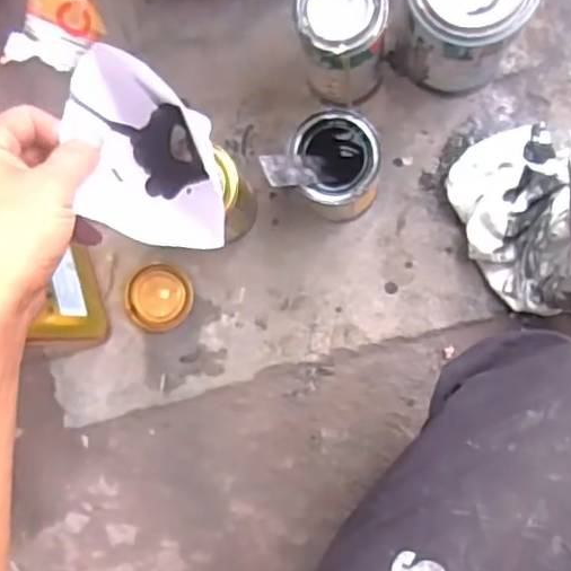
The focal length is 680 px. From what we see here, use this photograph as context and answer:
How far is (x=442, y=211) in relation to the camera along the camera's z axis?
65.0cm

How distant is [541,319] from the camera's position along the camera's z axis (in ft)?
2.06

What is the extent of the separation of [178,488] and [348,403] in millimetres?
193

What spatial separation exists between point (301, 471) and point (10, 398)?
35.7cm

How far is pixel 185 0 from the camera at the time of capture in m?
0.68

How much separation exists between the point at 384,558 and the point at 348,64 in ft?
1.24

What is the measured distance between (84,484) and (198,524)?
0.12 metres

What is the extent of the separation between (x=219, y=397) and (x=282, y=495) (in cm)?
11.8

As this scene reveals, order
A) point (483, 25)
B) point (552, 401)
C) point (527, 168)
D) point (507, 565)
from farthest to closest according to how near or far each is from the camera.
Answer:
point (527, 168)
point (483, 25)
point (552, 401)
point (507, 565)

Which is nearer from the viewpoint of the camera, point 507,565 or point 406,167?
point 507,565

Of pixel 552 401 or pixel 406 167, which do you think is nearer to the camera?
pixel 552 401

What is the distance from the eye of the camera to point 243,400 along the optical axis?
0.67m

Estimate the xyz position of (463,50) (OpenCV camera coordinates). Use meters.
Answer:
(0.142, -0.187, 0.542)

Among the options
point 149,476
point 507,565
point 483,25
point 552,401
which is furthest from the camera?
point 149,476

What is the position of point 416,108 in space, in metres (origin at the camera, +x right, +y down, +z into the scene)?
(0.127, -0.169, 0.652)

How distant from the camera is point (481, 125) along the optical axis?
648 mm

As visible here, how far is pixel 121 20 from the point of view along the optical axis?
0.68 m

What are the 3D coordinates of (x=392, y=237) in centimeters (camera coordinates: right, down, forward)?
(10.4, -4.6, 65.6)

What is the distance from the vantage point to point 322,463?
667 mm

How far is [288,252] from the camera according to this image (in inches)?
26.06

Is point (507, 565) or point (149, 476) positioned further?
point (149, 476)

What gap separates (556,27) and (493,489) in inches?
18.07

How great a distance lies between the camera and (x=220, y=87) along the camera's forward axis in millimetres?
660
